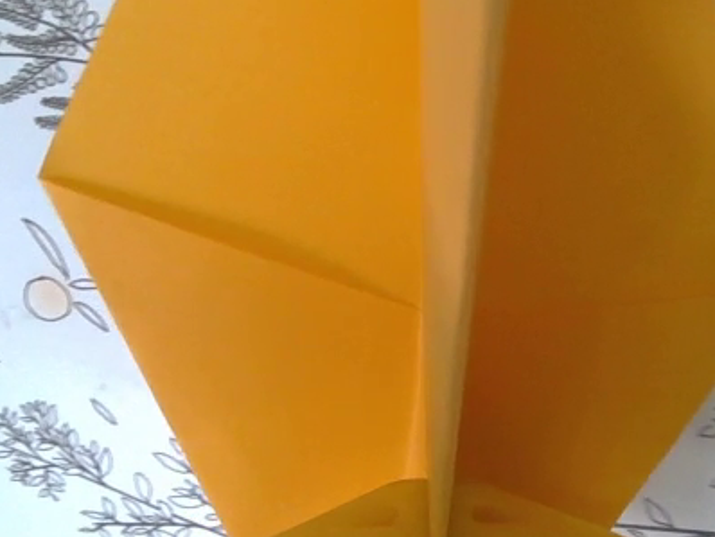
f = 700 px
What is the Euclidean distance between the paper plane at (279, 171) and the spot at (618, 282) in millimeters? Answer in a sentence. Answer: The segment joining the paper plane at (279, 171) and the spot at (618, 282) has a length of 41 mm.
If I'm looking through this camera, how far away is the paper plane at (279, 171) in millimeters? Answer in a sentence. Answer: The z-distance from the camera to the paper plane at (279, 171) is 81 mm.
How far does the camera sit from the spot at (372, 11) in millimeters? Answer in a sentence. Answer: The spot at (372, 11) lies at roughly 79 mm from the camera.
